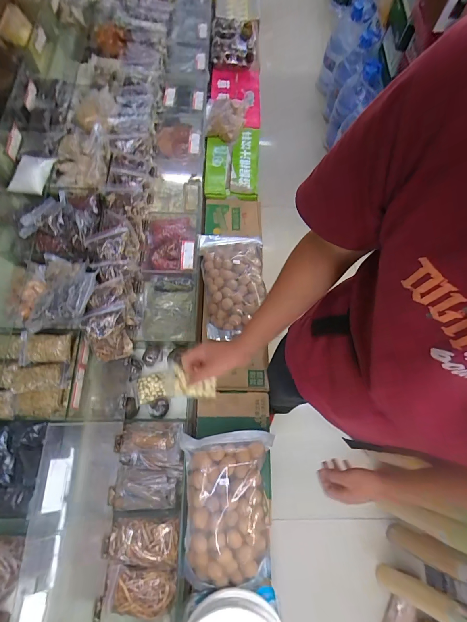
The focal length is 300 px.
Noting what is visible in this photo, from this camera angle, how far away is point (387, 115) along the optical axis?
0.225 meters

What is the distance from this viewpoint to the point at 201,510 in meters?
0.666

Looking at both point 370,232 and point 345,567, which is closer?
point 370,232

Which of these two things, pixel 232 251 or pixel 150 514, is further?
pixel 232 251

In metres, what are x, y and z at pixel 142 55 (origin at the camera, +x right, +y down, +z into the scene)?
(-0.308, -0.866, 1.012)

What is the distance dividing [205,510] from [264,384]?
1.104 ft

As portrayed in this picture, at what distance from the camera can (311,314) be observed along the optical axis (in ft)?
1.828

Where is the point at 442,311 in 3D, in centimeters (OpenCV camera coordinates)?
(17.3, 0.0, 24.7)

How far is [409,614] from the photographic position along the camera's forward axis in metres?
1.195

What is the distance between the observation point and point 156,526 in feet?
2.266

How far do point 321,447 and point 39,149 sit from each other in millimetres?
1510

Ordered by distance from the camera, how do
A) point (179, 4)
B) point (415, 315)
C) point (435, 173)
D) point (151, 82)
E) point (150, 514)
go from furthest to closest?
point (179, 4) > point (151, 82) > point (150, 514) > point (415, 315) > point (435, 173)

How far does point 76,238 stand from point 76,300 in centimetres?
20.8

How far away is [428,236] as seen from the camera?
0.761 ft

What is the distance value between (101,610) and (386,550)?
1.275 metres

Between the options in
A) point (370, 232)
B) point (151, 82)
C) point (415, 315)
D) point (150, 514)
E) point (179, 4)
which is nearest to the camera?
point (415, 315)

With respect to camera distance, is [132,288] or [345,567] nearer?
[132,288]

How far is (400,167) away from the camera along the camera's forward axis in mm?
229

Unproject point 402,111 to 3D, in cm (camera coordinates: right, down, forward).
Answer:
(12.1, -14.3, 21.4)

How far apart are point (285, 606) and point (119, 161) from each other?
5.962ft

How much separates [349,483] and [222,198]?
89.5 centimetres

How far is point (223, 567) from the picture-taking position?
645 mm

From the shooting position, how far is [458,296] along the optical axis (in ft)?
0.756
